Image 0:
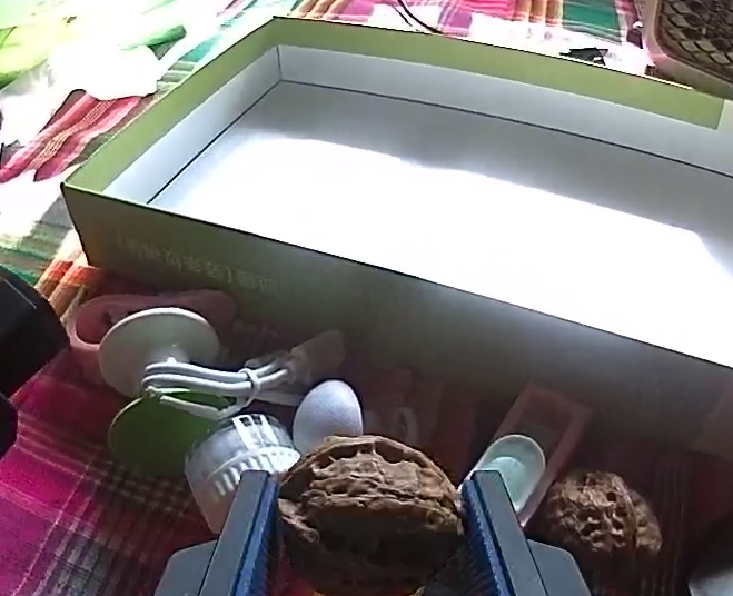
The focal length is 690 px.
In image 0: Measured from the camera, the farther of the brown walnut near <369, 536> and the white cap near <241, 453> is the white cap.
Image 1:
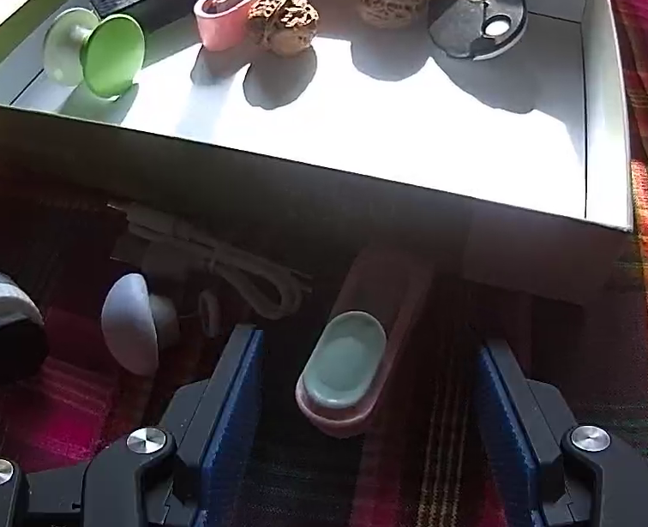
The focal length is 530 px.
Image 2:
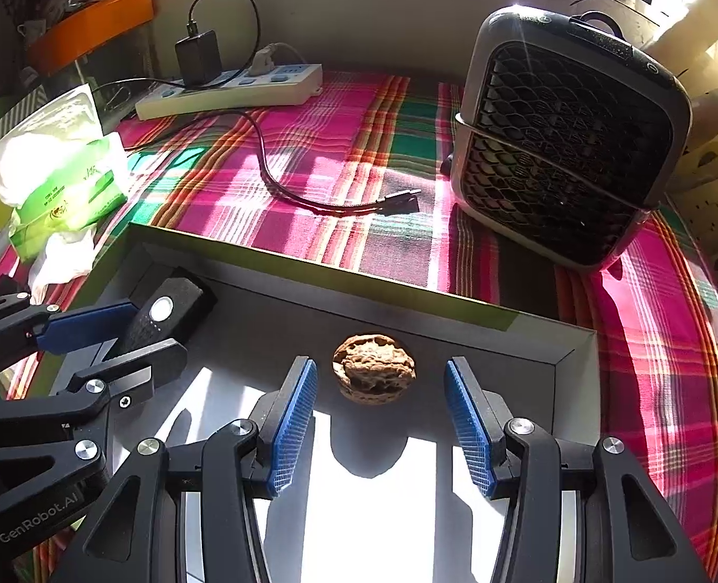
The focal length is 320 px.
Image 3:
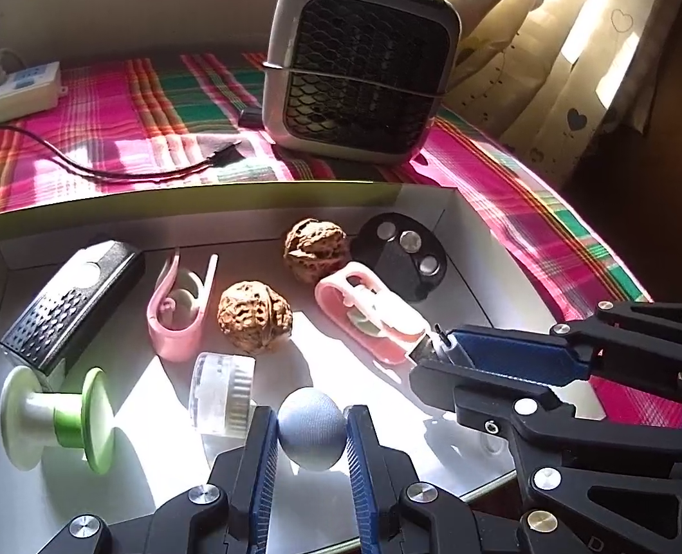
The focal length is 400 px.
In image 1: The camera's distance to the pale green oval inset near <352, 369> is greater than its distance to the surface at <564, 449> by 0.03 meters.
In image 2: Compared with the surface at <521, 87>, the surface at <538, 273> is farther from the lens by 0.05 meters.
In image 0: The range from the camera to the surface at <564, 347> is 0.16 meters.
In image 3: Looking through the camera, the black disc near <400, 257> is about 0.19 meters away.
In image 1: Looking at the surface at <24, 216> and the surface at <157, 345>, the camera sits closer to the surface at <157, 345>.
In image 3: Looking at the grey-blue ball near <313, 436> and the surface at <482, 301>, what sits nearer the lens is the grey-blue ball near <313, 436>.
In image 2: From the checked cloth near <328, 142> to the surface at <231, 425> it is 0.23 meters.
